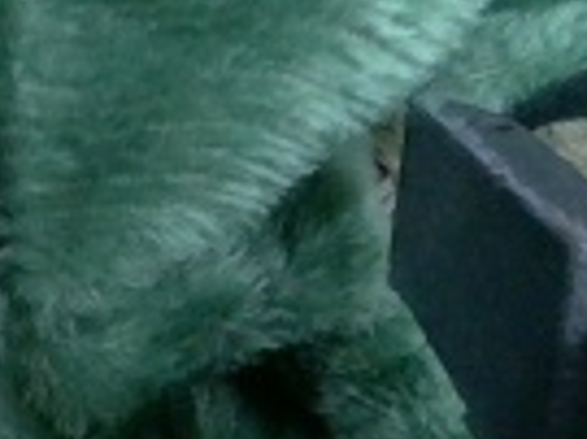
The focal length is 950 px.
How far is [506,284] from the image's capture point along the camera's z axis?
0.278 ft

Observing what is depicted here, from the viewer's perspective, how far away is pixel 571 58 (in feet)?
0.391

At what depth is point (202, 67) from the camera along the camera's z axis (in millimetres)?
104

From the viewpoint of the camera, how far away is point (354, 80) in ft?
0.305

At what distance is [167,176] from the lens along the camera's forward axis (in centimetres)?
10.1

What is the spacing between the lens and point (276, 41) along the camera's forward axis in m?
0.103

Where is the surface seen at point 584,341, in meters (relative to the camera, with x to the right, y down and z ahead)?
(0.021, 0.009, 0.077)

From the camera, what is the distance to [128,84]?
100 millimetres

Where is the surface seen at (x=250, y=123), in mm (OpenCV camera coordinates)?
(-5, -10, 103)

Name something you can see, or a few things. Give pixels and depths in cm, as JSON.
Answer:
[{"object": "green plush cloth", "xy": [210, 23], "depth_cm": 10.4}]

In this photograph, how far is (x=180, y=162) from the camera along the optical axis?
10.3 centimetres
